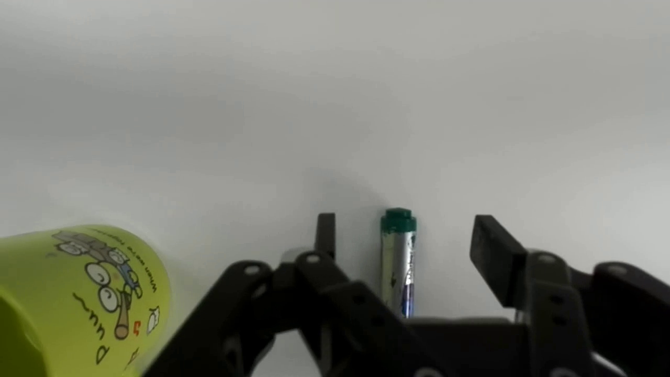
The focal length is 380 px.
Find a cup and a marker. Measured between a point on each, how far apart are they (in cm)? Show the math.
Cup: pixel (94, 294), depth ~ 15.3 cm
Marker: pixel (398, 262), depth ~ 21.0 cm
Gap across the image ~ 13.0 cm
Depth gap = 21.0 - 15.3 = 5.7 cm
Straight-line distance = sqrt(gap across the image**2 + depth gap**2) = sqrt(13.0**2 + 5.7**2) = 14.2 cm
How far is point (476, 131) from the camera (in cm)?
22.1
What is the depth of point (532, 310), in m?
0.092
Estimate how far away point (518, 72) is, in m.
0.220
